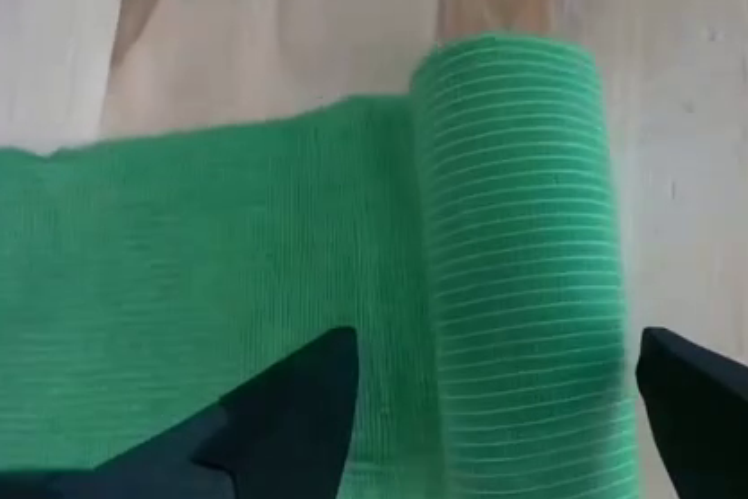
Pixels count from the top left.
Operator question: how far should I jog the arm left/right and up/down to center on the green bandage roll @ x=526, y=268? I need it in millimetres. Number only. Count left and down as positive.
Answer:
[-4, -16]
